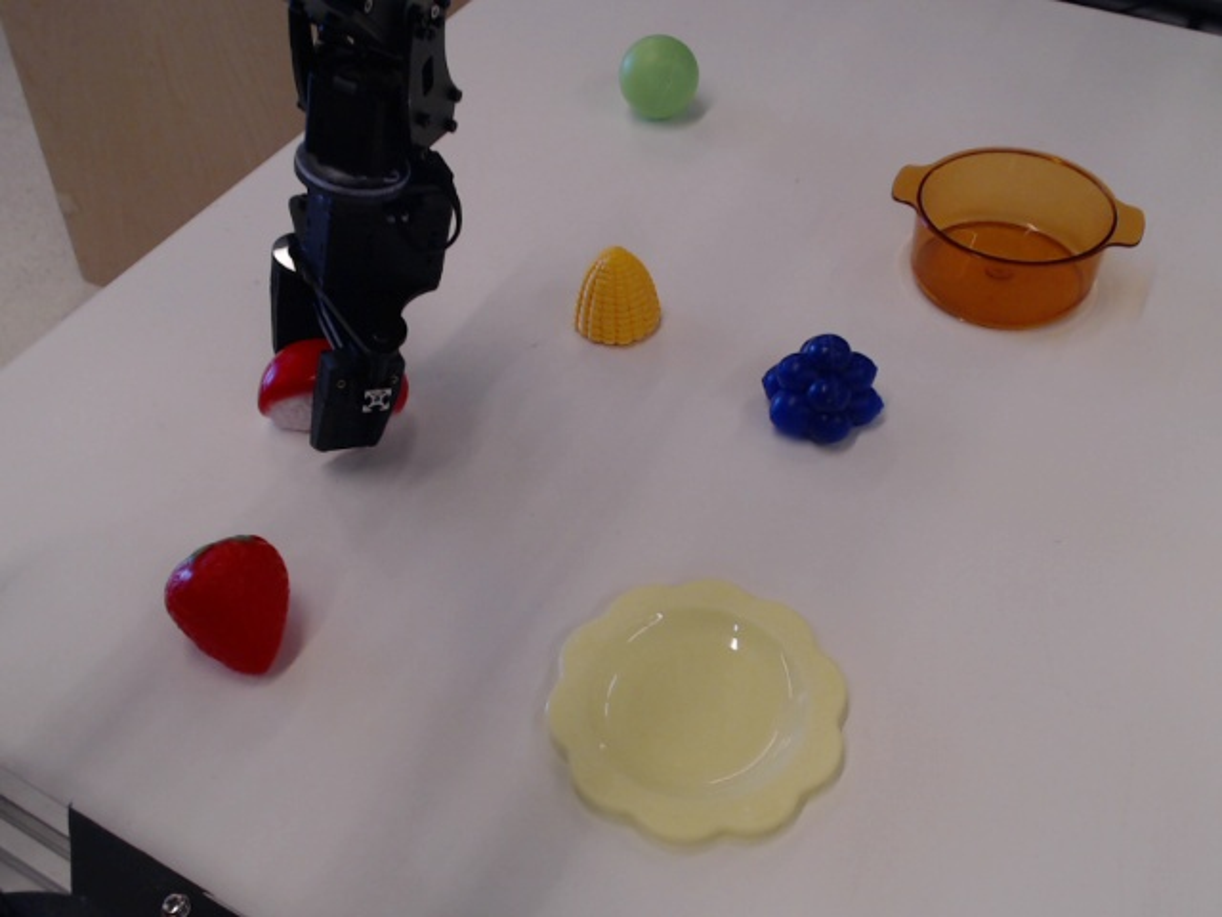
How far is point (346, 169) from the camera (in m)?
0.401
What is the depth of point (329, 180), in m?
0.400
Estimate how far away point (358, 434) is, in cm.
46.2
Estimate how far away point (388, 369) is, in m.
0.432
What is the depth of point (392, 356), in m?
0.433
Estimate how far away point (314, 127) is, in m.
0.396
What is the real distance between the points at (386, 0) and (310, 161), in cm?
7.5
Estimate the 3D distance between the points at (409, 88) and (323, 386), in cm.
11.8
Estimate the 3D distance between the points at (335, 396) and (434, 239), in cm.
6.9
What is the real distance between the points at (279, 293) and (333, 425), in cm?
6.8
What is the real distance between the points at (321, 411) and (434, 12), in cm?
15.5
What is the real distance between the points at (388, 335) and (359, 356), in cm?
1.4
